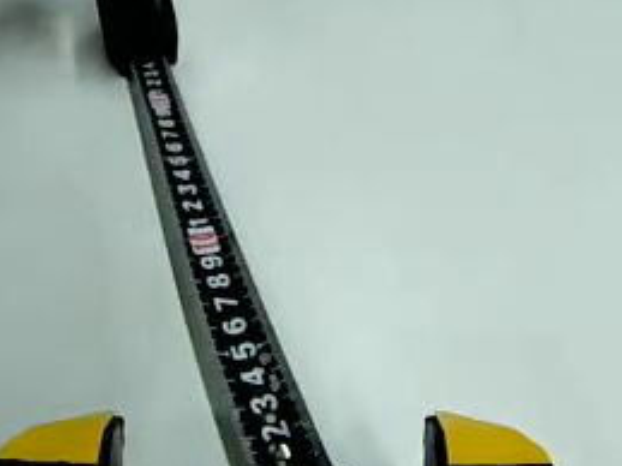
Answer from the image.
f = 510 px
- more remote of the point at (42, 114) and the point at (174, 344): The point at (42, 114).
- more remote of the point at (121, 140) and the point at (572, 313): The point at (121, 140).
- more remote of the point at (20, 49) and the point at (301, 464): The point at (20, 49).
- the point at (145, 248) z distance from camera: 20.2 centimeters.
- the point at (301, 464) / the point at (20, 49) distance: 32.9 centimeters.
